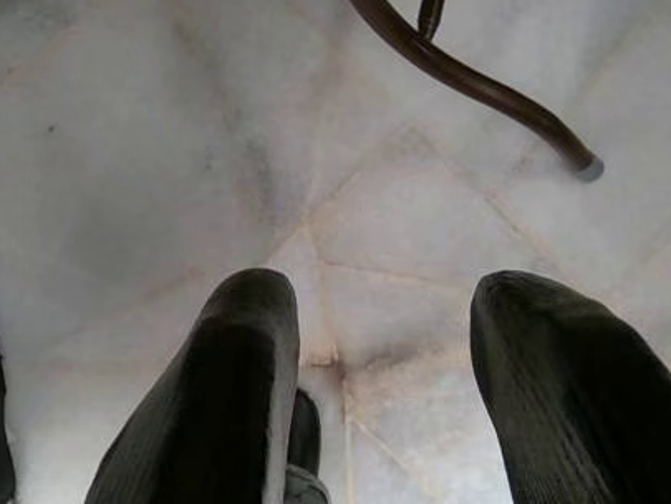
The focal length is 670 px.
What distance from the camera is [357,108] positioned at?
66.8cm

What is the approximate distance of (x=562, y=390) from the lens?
70 mm

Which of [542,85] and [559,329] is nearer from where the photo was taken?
[559,329]

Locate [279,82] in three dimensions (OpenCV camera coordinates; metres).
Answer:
(-0.057, -0.169, 0.665)

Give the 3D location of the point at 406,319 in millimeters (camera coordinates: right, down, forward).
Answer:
(68, 65, 657)

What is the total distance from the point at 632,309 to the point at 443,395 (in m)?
0.203

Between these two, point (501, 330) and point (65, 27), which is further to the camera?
point (65, 27)

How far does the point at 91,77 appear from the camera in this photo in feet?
2.143

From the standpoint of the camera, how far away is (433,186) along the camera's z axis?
668 mm

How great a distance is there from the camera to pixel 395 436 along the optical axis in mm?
646

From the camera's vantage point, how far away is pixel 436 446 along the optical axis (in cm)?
64.7

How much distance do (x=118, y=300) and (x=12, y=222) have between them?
0.431 ft

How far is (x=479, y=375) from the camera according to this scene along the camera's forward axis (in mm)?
102

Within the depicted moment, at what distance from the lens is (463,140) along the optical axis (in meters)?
0.673

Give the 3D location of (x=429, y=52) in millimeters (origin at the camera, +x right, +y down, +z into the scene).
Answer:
(74, -157, 534)

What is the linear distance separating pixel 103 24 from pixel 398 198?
0.343 m

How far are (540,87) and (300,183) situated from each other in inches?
10.15

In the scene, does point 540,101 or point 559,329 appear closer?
point 559,329

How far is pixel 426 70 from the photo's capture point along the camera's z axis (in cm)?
54.5

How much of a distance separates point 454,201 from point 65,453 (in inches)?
17.66

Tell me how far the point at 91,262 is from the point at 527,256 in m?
0.426
